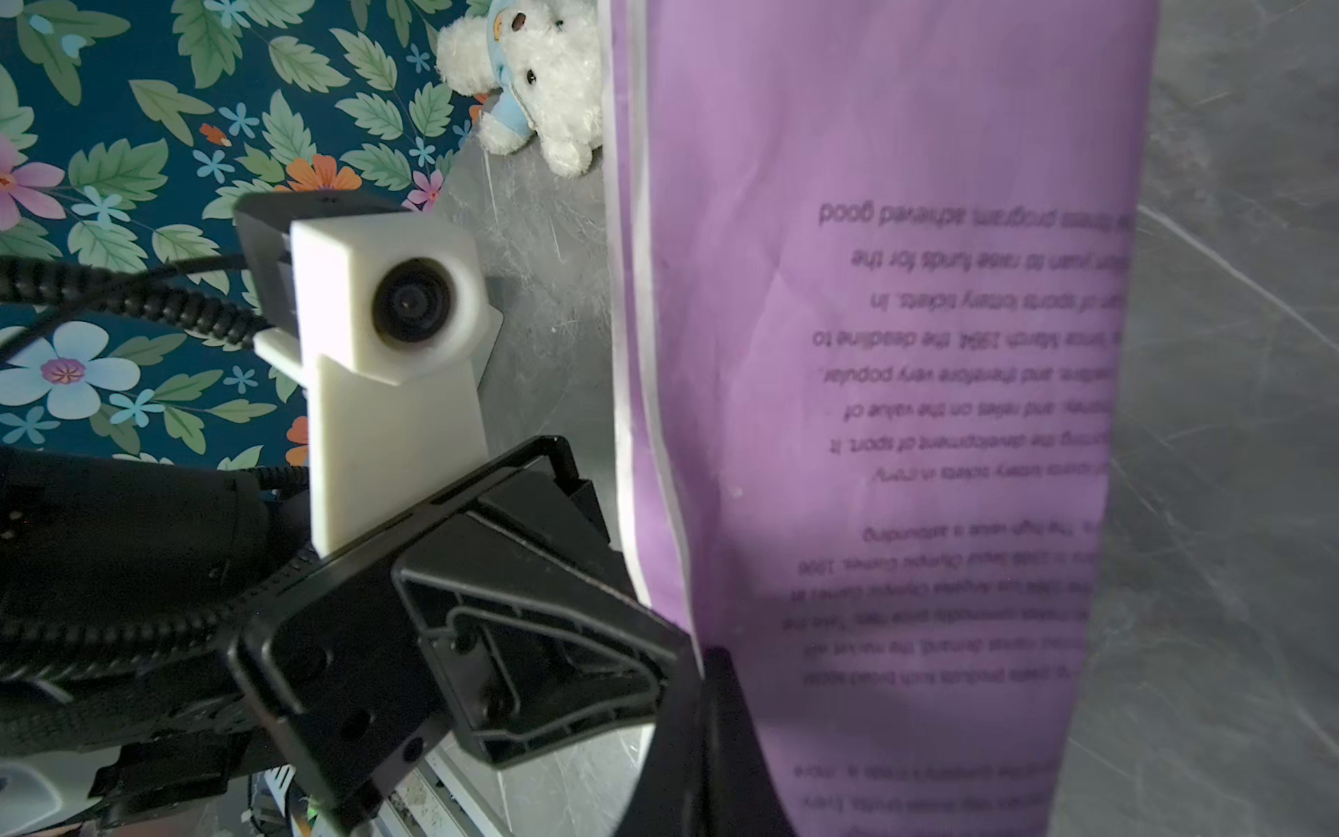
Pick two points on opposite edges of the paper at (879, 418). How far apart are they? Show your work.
Actual size ≈ 8.6 cm
Edges: (620, 418), (1111, 418)
Apparent size = 1111 - 620 = 491 px
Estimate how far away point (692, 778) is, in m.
0.064
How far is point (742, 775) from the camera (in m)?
0.063
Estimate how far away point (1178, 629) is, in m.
0.198
